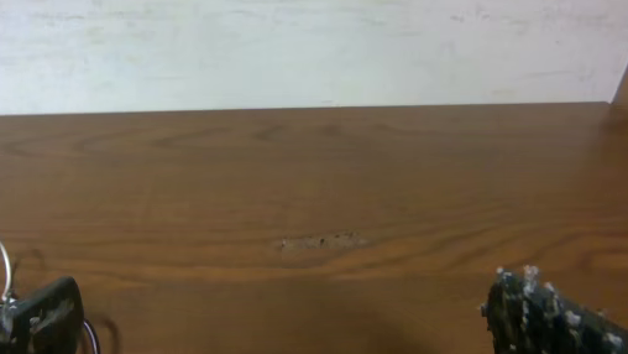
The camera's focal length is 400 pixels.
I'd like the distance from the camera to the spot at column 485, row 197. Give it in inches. 16.9 inches.
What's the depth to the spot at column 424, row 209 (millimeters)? 408 millimeters.
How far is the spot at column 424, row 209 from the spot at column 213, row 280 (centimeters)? 21.7 centimeters.
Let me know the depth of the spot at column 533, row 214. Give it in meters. 0.410 meters.
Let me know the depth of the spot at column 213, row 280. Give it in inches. 12.4 inches.
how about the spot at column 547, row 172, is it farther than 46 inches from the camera No.
